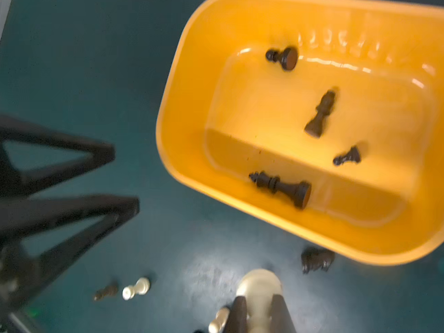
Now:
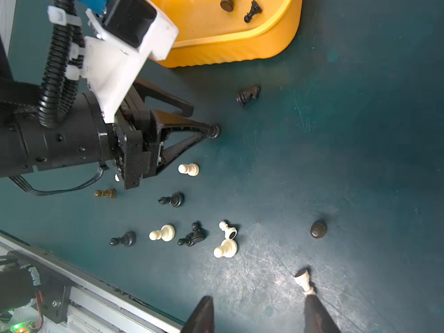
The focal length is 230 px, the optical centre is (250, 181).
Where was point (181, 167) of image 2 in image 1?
[211, 326]
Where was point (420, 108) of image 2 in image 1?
out of view
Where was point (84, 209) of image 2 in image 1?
[77, 286]
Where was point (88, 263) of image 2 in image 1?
out of view
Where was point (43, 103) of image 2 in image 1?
moved
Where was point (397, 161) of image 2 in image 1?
out of view
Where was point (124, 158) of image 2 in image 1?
moved
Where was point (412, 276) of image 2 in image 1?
out of view
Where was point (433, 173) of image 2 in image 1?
out of view
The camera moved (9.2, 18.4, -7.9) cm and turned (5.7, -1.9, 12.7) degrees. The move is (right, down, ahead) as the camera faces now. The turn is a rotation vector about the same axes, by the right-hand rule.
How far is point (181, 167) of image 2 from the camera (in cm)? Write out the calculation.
Same point in image 1: (211, 326)
Lens distortion: small, but non-square pixels can throw off triangulation
Depth by eye ≈ 30.1 cm
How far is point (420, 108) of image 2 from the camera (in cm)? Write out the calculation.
Same point in image 1: out of view, so can't triangulate
Depth by eye ≈ 22.9 cm
